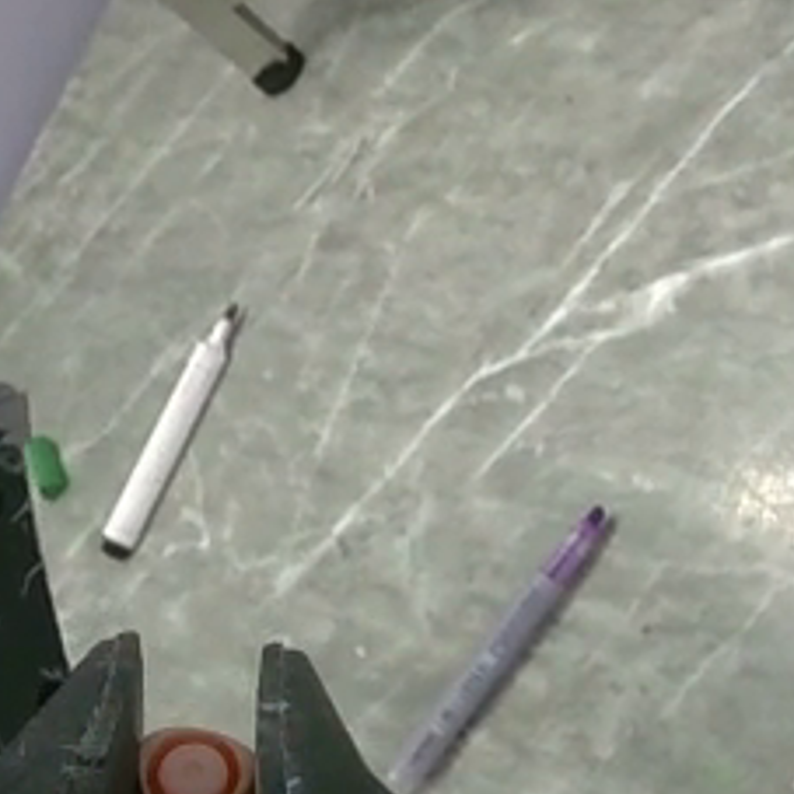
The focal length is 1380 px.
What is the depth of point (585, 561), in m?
0.411
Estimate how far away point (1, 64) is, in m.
0.714
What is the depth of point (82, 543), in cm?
57.7
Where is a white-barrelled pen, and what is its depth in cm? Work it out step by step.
Location: (208, 362)
Edges: (113, 553), (236, 306)
Size in pixels = √((236 − 113)² + (553 − 306)²) = 276 px
Actual size ≈ 11.1 cm
Depth = focal length × actual size ÷ size in pixels = 1380 × 11.1 ÷ 276 = 55.5 cm
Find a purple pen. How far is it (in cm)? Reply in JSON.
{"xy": [505, 652], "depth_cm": 41.1}
